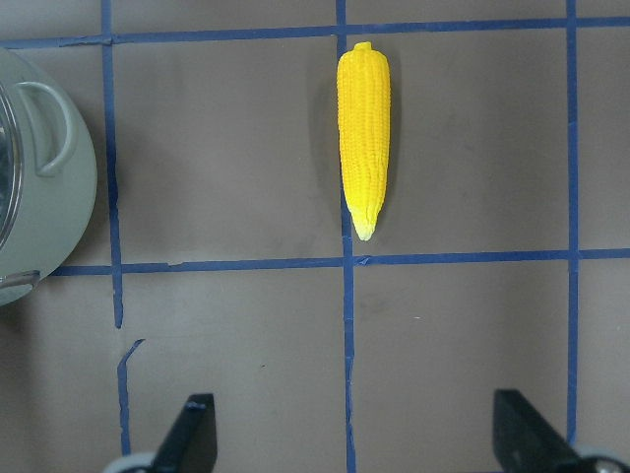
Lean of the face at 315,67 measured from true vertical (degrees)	90
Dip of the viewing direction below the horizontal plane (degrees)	87
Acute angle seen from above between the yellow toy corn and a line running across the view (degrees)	90
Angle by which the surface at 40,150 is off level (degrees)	76
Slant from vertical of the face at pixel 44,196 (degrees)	4
